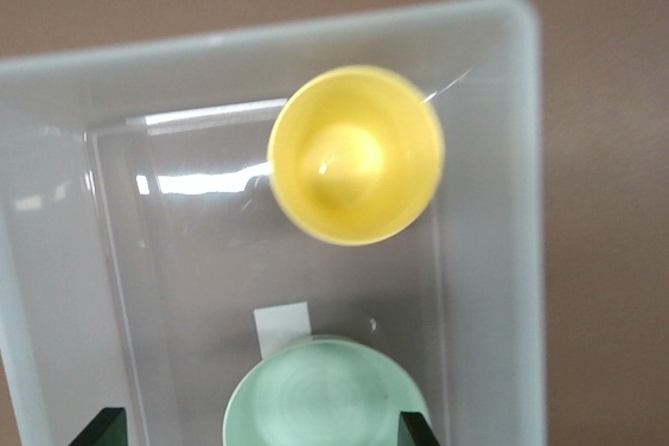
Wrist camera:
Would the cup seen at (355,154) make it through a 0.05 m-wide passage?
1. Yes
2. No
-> 2
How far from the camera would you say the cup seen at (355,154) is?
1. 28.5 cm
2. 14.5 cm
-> 1
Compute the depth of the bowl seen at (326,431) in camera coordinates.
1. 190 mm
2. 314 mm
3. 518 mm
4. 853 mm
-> 2
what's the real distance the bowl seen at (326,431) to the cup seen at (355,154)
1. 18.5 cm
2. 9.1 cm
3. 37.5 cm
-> 1
